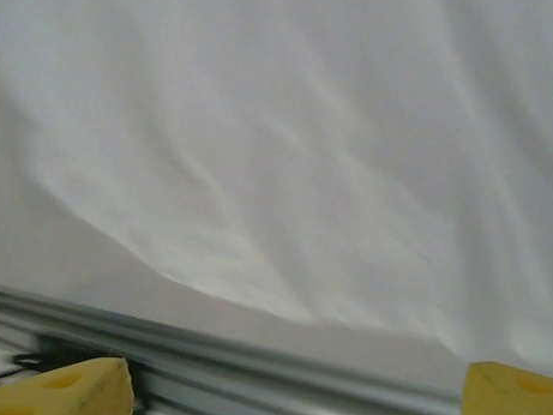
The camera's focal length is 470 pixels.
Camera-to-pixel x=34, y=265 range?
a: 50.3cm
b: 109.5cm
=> a
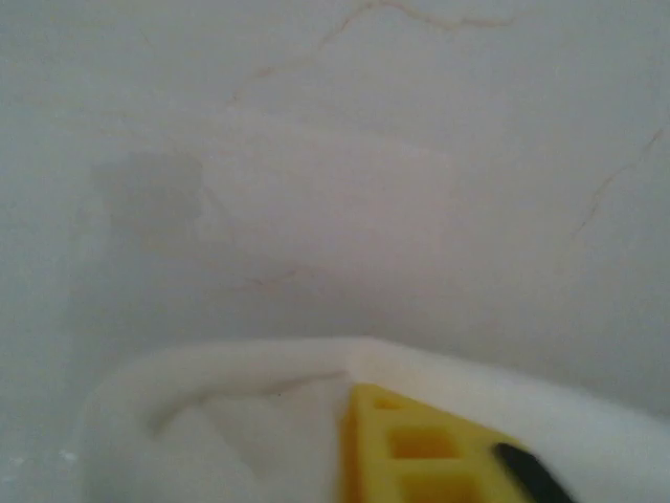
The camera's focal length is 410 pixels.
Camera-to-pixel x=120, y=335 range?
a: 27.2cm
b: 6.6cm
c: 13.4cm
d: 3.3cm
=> c
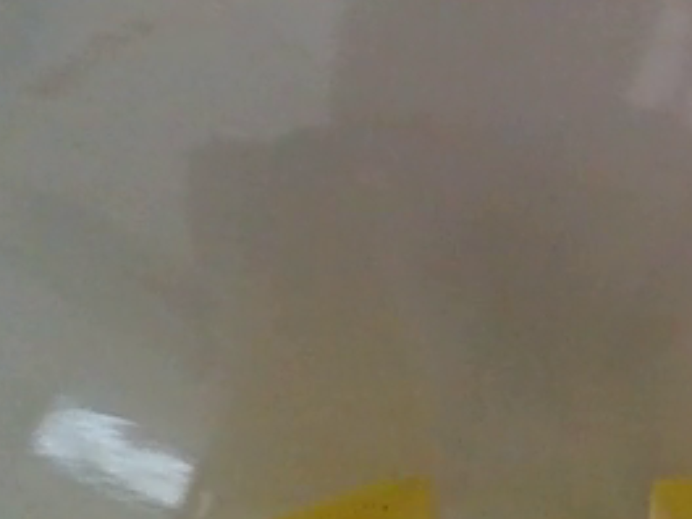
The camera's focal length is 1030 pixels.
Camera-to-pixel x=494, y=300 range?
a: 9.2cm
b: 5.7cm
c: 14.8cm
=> a
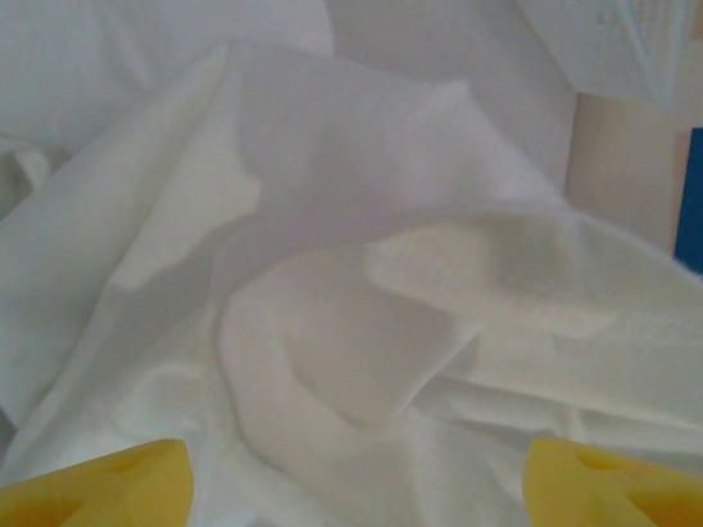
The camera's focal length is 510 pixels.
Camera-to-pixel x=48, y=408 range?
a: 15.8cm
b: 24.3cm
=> a
